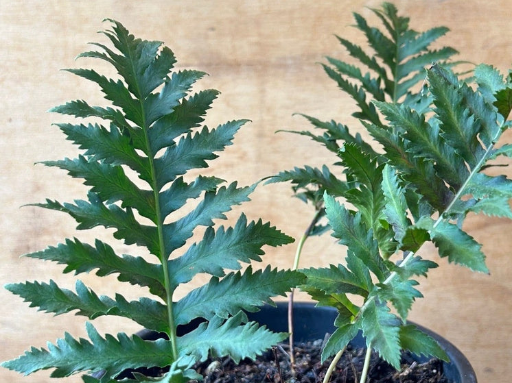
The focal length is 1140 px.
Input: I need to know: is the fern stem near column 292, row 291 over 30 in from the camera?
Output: no
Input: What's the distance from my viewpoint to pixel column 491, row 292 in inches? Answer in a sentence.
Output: It's 25.4 in away.
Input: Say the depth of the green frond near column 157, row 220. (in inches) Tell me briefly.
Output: Maybe 17.7 in.
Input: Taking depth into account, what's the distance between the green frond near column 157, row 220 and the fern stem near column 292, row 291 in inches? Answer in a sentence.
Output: I get 3.3 in.
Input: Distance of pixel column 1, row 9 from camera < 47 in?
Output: yes
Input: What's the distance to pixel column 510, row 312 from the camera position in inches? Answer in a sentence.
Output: It's roughly 25.6 in from the lens.
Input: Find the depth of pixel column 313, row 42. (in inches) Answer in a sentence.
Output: The depth is 23.2 in.
